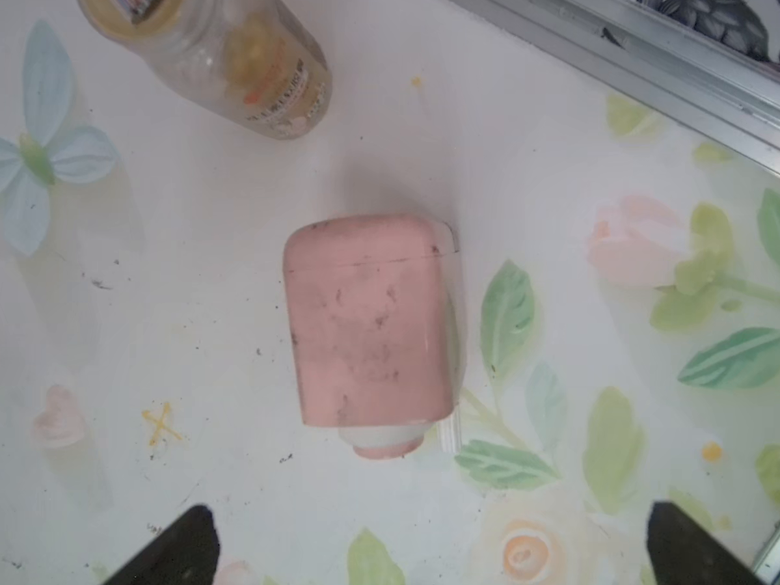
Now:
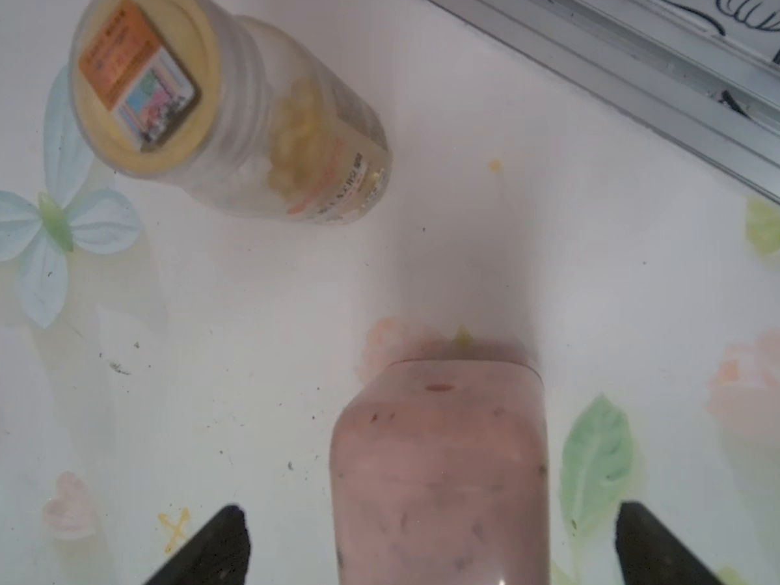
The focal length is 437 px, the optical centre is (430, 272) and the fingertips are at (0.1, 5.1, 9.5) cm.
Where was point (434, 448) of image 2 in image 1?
[357, 237]
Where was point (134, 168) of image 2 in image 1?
[125, 39]
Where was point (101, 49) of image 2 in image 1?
out of view
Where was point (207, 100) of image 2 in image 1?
out of view
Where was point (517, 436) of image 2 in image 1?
[417, 224]
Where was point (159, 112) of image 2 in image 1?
out of view
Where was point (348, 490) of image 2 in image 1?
[297, 281]
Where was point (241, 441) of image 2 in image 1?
[213, 337]
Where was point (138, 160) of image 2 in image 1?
[128, 32]
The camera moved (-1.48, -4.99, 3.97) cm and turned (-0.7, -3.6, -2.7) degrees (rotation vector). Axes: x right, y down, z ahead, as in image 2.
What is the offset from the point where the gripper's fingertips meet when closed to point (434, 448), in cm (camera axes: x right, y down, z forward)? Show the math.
Same point in image 1: (357, 237)
Lens distortion: small
Without the rotation = (357, 237) rotated by (0.7, 3.6, 2.7) degrees = (387, 229)
Disparity in y = 229 - 448 = -219 px
Pixels from centre = 229 - 272 = -43 px
Depth = (focal length * move down - pixels from centre * move ahead) / disparity = (437 * (-4.99) - (-43) * 3.97) / (-219) = (-2180.63 - (-170.71)) / (-219) = -2009.92 / (-219) = 9.2 cm
Right of the camera ~ 0.1 cm
Down from the camera ~ 3.4 cm
Offset = (right, down, depth) - fingertips = (0.1, 3.4, 9.2) - (0.1, 5.1, 9.5) = (0.0, -1.7, -0.3) cm
Is that point where the fingertips would close? maybe
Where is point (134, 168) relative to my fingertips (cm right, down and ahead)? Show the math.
Same point in image 1: (125, 39)
Lens distortion: small, but non-square pixels can throw off triangulation
Depth by eye ~ 9.4 cm
Right of the camera = (x - centre x) * depth / focal length = (134 - 430) * 9.4 / 437 = -6.4 cm
Down from the camera = (y - centre y) * depth / focal length = (168 - 272) * 9.4 / 437 = -2.2 cm
Offset = (right, down, depth) - fingertips = (-6.4, -2.2, 9.4) - (0.1, 5.1, 9.5) = (-6.5, -7.3, -0.1) cm
Is that point where the fingertips would close? no
